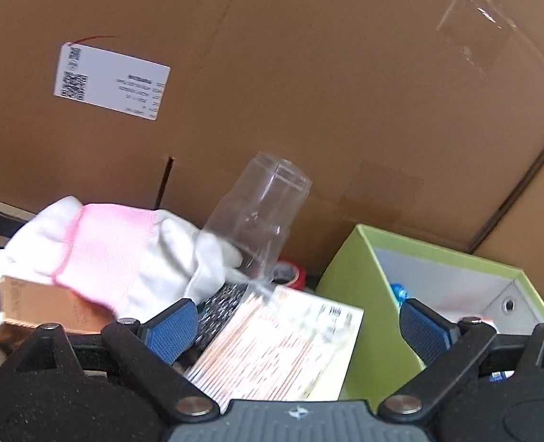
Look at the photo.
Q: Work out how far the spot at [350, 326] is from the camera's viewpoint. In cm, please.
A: 22.5 cm
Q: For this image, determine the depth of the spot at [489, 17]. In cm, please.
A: 19.7 cm
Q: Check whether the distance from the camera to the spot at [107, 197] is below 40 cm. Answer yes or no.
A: yes
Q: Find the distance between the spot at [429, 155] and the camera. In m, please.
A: 0.276 m
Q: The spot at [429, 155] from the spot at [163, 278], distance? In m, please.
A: 0.231 m
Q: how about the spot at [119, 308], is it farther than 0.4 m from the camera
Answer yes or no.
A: no
